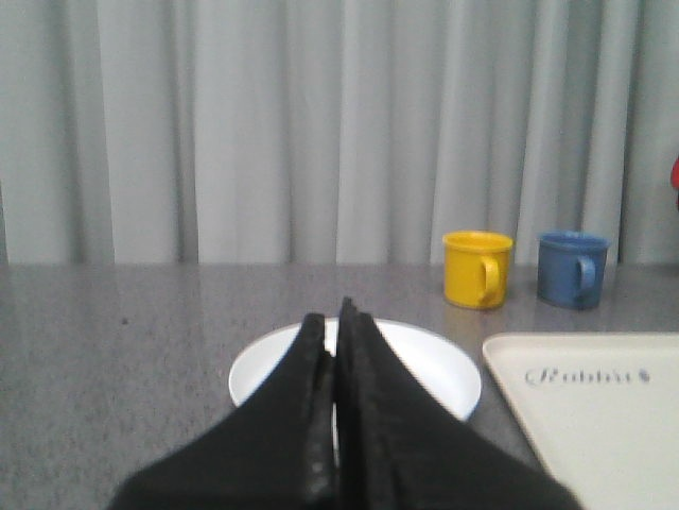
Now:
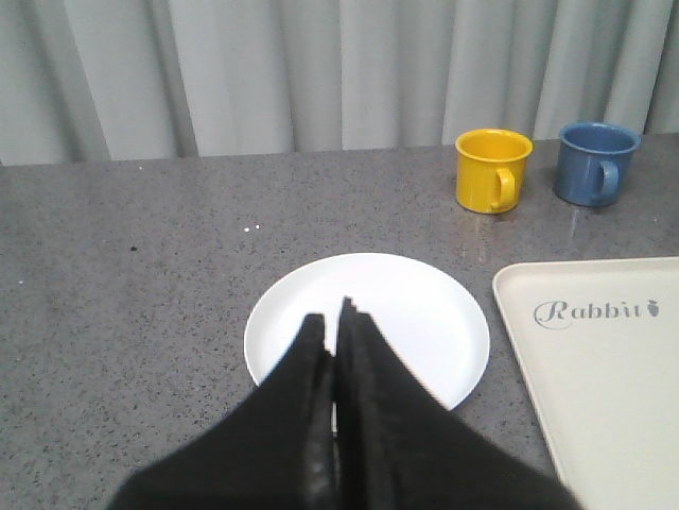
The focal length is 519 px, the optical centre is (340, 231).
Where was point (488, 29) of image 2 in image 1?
[467, 161]
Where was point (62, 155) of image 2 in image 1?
[67, 258]
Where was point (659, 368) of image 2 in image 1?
[656, 417]
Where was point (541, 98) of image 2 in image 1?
[519, 225]
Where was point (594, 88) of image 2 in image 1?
[566, 219]
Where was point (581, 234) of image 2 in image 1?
[567, 324]
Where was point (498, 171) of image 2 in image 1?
[482, 259]
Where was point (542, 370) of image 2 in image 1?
[537, 418]
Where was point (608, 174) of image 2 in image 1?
[585, 269]
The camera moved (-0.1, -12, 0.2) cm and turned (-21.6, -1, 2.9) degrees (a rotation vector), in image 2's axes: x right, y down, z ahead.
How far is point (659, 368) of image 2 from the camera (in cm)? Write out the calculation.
Same point in image 1: (656, 417)
Lens distortion: small
With the camera's turn undone = (656, 417) rotated by (21.6, 1, -2.9) degrees = (655, 199)
Shift in y = 199 - 368 = -169 px
Pixels from centre = 199 - 231 = -32 px
Depth = (focal length * move down - pixels from centre * move ahead) / shift = (519 * (-12) - (-32) * 0.2) / (-169) = (-6228 - (-6.4)) / (-169) = -6221.6 / (-169) = 36.8 cm
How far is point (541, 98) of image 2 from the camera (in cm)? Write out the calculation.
Same point in image 1: (519, 225)
Lens distortion: small
With the camera's turn undone = (519, 225) rotated by (21.6, 1, -2.9) degrees = (539, 7)
Shift in y = 7 - 98 = -91 px
Pixels from centre = 7 - 231 = -224 px
Depth = (focal length * move down - pixels from centre * move ahead) / shift = (519 * (-12) - (-224) * 0.2) / (-91) = (-6228 - (-44.8)) / (-91) = -6183.2 / (-91) = 67.9 cm
